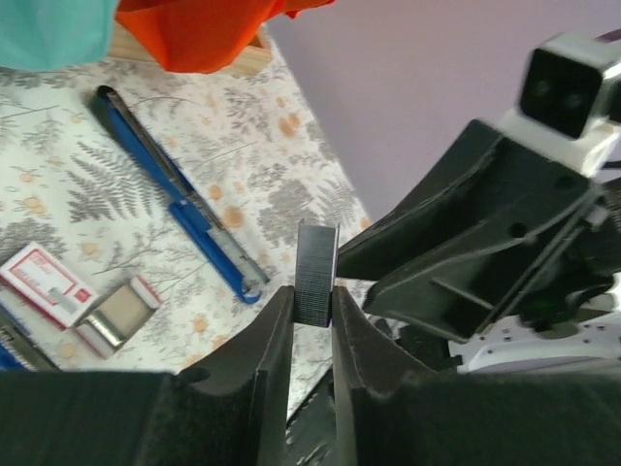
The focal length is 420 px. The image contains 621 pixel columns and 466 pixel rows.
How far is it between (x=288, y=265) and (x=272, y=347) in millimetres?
504

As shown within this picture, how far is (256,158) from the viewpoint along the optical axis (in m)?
0.624

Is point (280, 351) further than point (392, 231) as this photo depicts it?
No

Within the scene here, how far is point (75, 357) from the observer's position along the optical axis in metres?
0.344

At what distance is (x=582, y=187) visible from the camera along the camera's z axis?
18.8cm

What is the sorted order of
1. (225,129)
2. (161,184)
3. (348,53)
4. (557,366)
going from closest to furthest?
(161,184) < (557,366) < (225,129) < (348,53)

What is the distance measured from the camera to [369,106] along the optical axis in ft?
2.643

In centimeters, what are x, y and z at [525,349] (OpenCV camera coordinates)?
(25.8, 13.9, 49.1)

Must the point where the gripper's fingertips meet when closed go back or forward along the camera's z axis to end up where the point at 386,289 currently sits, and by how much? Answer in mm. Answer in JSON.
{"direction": "forward", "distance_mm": 20}

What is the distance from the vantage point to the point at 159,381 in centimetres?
3.4

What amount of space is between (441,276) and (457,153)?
74 millimetres

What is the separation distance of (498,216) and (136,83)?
46.4cm

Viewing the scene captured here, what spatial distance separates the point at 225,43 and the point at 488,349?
0.469m

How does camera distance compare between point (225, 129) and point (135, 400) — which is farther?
point (225, 129)

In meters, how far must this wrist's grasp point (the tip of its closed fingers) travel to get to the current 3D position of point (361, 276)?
0.058

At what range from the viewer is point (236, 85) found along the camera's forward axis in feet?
2.151

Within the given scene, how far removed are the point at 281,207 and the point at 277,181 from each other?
4.6 cm

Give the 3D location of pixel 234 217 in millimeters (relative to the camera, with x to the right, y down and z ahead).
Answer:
(-99, -20, 544)

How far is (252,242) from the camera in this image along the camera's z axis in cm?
55.3

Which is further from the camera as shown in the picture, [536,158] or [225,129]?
[225,129]

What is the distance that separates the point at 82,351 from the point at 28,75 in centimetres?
27.2

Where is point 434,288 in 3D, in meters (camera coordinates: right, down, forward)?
(0.056, 0.025, 0.189)

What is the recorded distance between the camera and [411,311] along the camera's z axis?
0.189 meters

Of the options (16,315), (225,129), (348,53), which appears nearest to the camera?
(16,315)

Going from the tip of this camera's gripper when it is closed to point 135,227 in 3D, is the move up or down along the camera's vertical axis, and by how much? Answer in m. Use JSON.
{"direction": "up", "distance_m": 0.026}

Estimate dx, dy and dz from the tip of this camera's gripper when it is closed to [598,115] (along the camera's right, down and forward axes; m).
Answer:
(0.144, -0.080, 0.057)

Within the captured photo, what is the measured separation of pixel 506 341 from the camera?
0.500 metres
